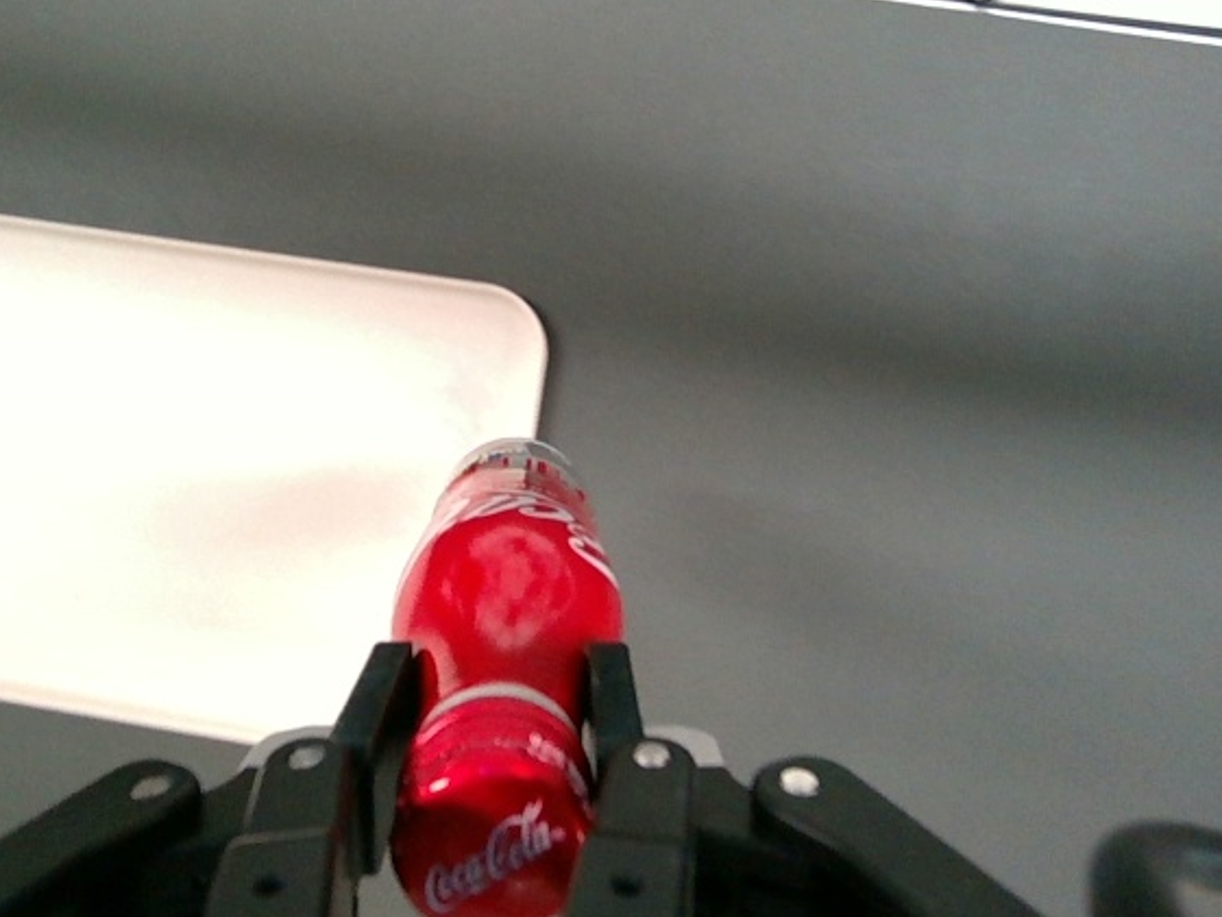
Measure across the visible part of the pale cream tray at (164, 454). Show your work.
Physical size ~ 26.6 cm
Edge pixels: (147, 726), (215, 247)
Apparent size = sqrt((215 - 147)**2 + (726 - 247)**2) = 484 px
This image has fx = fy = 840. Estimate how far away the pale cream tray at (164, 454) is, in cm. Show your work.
Depth = focal length * physical size / apparent size = 840 * 26.6 / 484 = 46.2 cm
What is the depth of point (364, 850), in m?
0.117
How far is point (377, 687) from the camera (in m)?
0.132
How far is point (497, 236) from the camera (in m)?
0.447
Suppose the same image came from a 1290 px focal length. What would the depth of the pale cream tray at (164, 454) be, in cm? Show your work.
Depth = focal length * physical size / apparent size = 1290 * 26.6 / 484 = 70.9 cm
